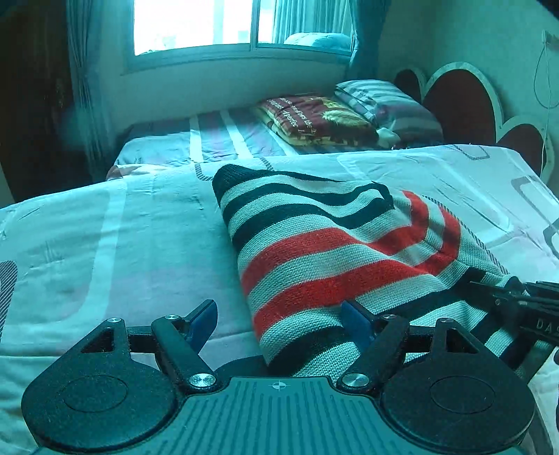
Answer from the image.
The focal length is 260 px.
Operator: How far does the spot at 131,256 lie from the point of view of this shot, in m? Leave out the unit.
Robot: 0.224
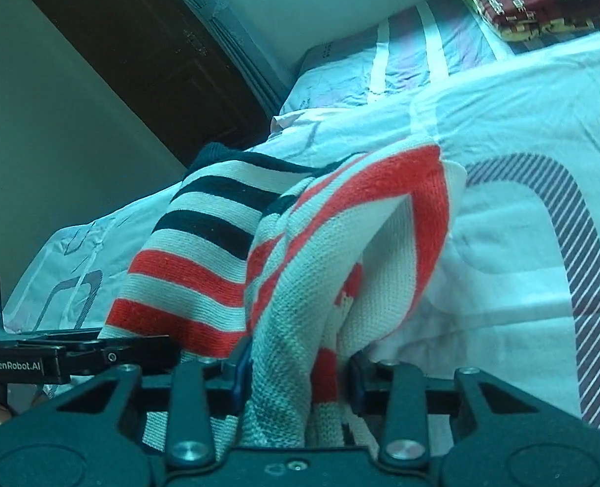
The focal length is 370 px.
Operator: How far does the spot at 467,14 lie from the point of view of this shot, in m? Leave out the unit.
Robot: 1.073
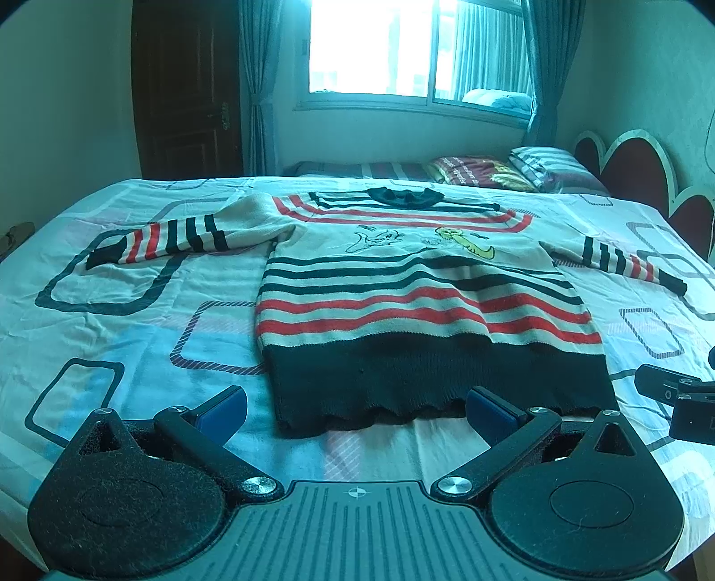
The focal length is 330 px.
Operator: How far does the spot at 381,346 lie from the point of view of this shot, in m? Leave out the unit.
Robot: 0.328
